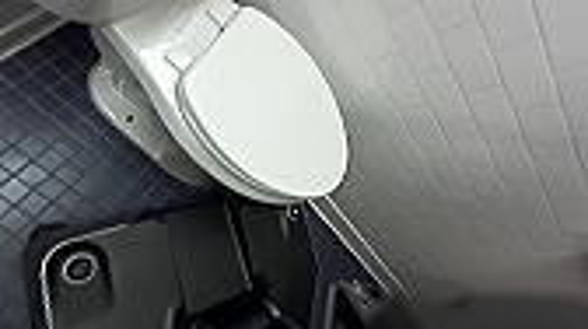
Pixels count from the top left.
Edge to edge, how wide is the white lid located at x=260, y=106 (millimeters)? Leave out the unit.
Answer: 404
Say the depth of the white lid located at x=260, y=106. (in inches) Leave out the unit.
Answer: 25.7
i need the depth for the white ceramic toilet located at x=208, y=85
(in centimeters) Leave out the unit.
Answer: 58.1
